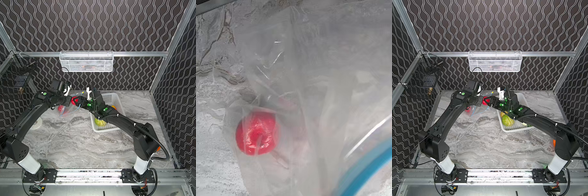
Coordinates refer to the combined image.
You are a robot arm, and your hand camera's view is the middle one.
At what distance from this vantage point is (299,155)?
1.156 ft

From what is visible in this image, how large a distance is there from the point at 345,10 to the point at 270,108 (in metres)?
0.210

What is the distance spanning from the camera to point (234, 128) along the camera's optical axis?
392 mm

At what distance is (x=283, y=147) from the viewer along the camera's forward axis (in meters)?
0.360

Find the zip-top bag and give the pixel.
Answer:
(330, 61)

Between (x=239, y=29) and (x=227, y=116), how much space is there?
15.1cm

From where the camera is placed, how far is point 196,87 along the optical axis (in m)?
0.426

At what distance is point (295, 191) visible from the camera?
1.132ft

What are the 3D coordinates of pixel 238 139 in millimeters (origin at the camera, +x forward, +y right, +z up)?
(361, -82, -60)

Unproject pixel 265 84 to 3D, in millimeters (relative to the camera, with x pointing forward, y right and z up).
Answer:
(391, -46, 23)

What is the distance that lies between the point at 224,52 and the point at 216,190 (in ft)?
0.733

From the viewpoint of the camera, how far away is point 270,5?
41.7cm

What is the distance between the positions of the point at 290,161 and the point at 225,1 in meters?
0.323

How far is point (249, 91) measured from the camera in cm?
39.7

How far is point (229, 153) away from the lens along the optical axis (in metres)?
0.386
